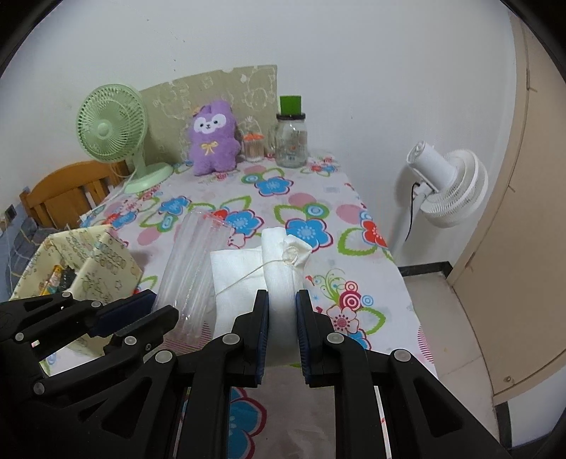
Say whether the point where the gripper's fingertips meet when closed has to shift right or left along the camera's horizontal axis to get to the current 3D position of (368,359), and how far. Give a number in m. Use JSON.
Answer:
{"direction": "right", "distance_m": 0.032}

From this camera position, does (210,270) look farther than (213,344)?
Yes

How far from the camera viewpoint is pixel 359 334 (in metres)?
0.216

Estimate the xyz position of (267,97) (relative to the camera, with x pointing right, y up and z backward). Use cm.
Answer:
(-4.0, 42.4, -53.6)

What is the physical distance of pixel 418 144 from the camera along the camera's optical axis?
0.528 meters

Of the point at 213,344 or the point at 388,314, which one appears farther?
the point at 388,314

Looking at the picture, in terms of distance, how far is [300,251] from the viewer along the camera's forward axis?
142mm

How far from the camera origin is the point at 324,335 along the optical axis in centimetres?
8.3

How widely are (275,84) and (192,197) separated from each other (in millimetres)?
402

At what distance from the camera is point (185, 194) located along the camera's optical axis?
1.535 ft

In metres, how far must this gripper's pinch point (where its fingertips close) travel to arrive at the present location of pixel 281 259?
0.026

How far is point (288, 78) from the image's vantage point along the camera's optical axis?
1.636ft

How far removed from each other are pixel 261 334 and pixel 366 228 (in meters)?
0.315

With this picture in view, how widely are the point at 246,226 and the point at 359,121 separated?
1.709ft

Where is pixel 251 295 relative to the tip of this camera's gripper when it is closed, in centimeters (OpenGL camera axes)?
(-2.0, 0.2, -0.7)

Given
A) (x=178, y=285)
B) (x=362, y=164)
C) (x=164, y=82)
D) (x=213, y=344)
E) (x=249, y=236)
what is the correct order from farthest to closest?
(x=362, y=164), (x=164, y=82), (x=249, y=236), (x=178, y=285), (x=213, y=344)

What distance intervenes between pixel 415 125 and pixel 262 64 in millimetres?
542

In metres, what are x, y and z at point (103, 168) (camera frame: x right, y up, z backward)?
(-0.658, 0.273, -0.574)

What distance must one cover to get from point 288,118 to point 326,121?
0.638 ft

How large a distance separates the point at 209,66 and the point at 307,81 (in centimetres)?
29.0

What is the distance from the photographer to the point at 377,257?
0.989 ft

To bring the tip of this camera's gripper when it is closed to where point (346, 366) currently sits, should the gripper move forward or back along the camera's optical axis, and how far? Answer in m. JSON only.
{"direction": "back", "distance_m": 0.067}

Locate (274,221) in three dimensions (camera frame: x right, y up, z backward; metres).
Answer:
(-0.011, 0.035, -0.372)

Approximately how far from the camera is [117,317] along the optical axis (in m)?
0.102

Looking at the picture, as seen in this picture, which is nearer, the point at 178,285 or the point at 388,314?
the point at 178,285

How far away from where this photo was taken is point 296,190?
0.450m

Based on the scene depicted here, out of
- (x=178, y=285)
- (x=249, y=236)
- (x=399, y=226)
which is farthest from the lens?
(x=399, y=226)
